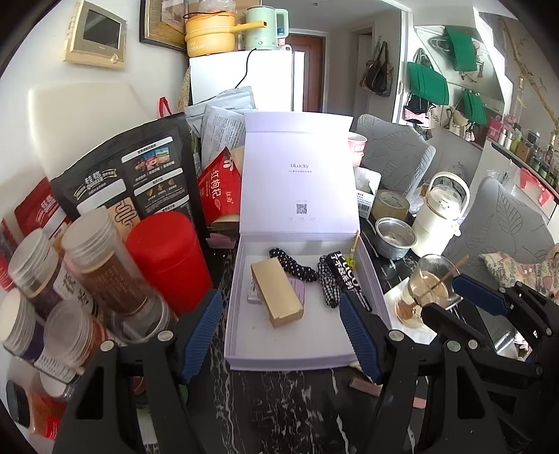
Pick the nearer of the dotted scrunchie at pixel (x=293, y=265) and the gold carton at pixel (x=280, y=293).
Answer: gold carton
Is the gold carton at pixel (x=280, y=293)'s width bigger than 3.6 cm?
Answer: Yes.
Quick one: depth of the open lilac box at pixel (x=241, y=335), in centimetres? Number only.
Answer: 29.4
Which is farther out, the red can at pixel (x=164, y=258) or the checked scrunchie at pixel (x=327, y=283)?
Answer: checked scrunchie
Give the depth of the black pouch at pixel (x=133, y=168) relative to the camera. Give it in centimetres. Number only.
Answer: 25.0
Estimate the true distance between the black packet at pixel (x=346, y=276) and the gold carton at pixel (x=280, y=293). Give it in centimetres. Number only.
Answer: 11.6
